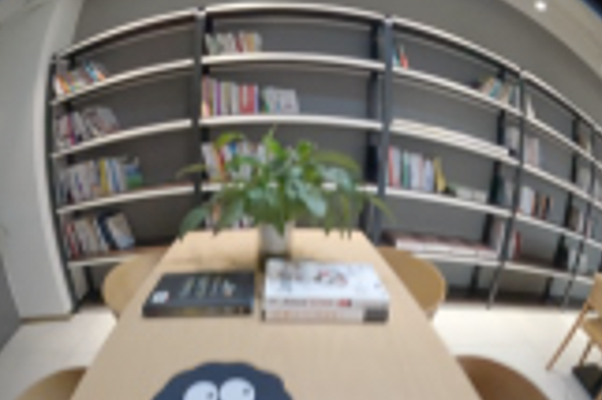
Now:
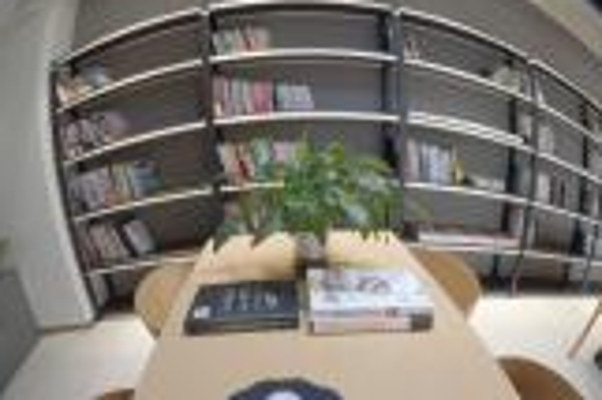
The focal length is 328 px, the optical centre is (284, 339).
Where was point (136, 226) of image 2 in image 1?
[118, 220]
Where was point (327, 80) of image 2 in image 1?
[314, 85]
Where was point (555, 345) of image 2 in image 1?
[531, 357]
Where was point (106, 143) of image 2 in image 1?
[95, 137]
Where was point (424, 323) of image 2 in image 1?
[379, 316]
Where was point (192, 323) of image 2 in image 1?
[150, 306]
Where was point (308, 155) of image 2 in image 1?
[276, 150]
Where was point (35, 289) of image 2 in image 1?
[17, 278]
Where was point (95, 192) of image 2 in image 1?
[80, 184]
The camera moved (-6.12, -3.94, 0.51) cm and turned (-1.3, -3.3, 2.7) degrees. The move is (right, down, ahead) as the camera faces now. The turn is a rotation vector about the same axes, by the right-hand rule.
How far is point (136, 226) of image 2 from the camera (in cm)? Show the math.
Match in image 1: (118, 220)
Lens distortion: too large to triangulate
Estimated depth ~ 204.0 cm
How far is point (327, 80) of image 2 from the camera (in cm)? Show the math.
Match in image 1: (314, 85)
Lens distortion: too large to triangulate
Estimated depth ~ 159.6 cm
